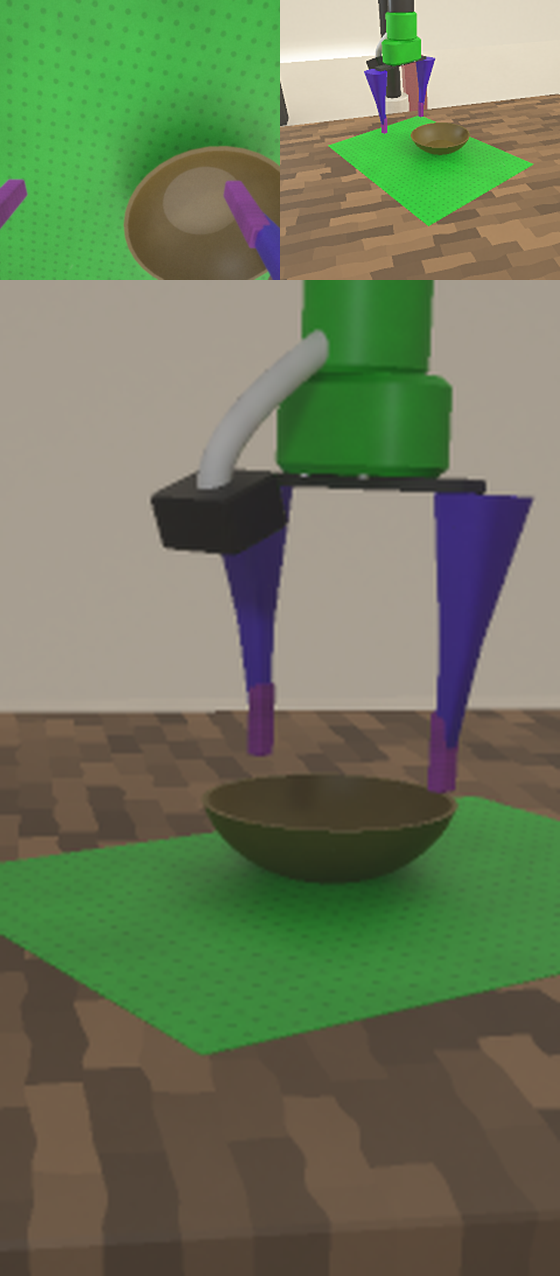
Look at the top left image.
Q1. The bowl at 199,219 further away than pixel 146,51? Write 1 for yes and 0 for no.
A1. 1

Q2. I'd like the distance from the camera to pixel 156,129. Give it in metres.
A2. 0.175 metres

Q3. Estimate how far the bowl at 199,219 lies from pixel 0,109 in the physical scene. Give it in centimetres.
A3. 18.0 centimetres

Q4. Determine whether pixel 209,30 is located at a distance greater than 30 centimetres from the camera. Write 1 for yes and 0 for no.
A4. 0

